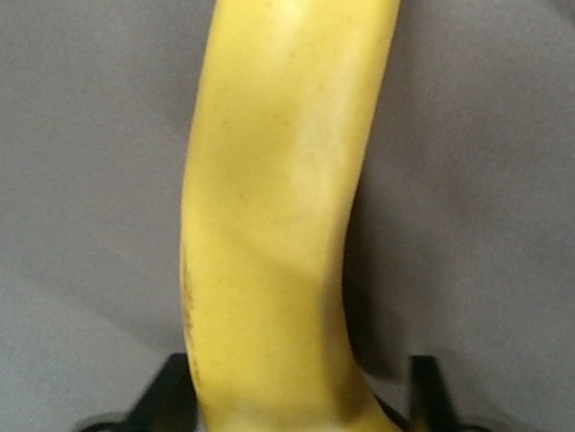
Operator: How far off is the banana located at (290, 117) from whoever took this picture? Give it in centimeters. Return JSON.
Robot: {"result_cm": 10.8}
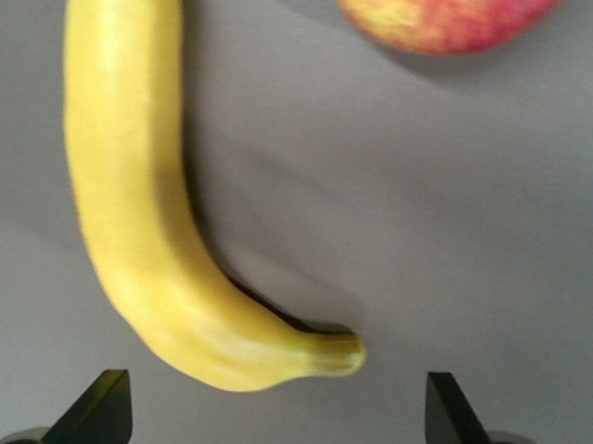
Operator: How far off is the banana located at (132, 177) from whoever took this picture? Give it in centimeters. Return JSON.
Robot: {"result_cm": 17.9}
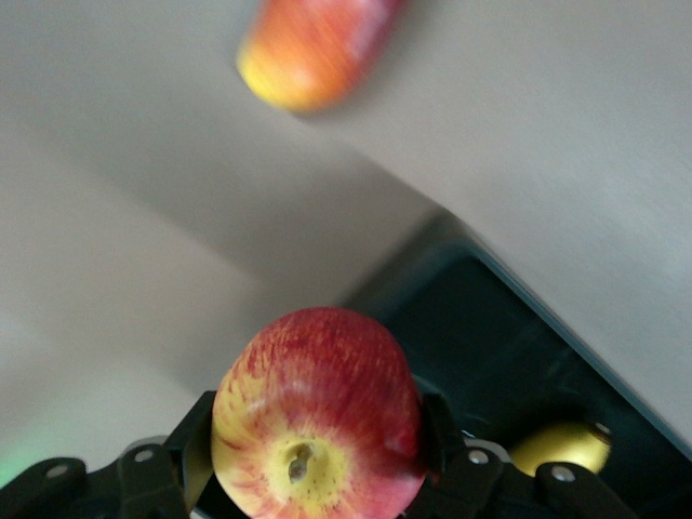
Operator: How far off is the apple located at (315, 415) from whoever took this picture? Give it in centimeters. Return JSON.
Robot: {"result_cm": 11.8}
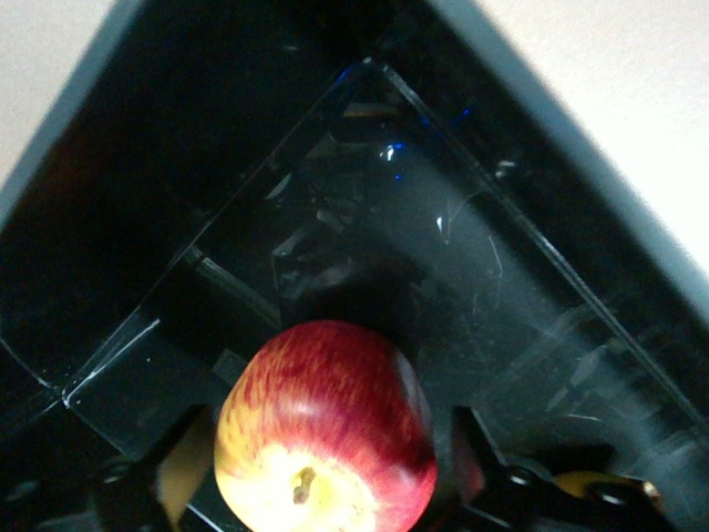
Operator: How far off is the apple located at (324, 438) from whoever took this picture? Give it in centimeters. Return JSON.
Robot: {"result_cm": 11.7}
